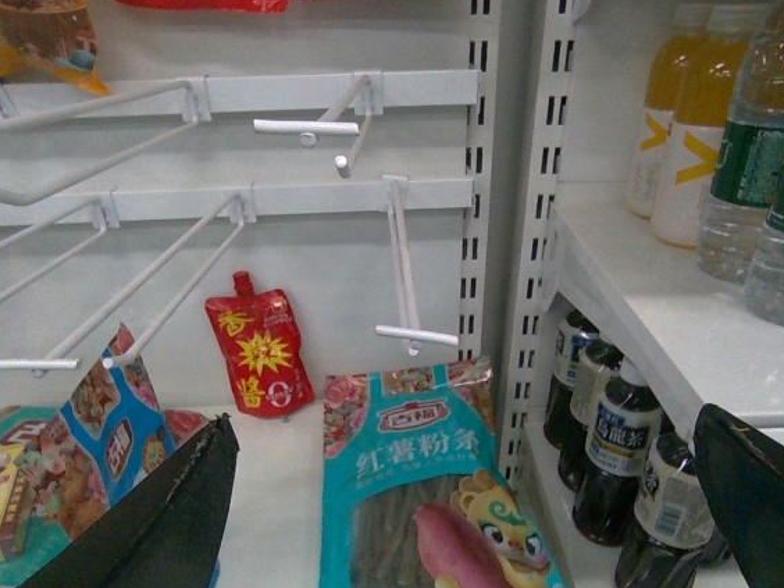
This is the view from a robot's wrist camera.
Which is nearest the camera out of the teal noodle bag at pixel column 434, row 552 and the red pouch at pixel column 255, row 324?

The teal noodle bag

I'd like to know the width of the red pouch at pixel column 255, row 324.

8.8 cm

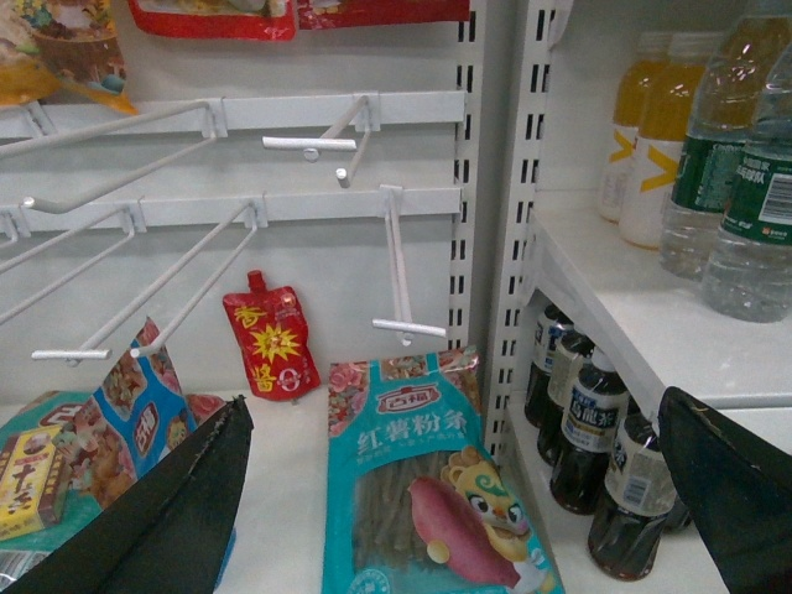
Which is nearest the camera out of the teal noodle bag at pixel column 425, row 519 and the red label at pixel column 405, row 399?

The teal noodle bag

